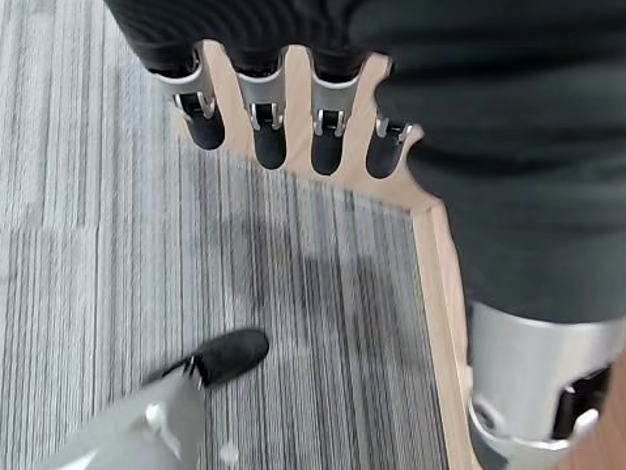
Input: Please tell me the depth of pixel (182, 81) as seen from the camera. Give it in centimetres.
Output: It's 12.3 centimetres away.
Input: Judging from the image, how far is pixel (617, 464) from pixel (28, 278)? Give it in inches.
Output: Around 32.6 inches, point to point.
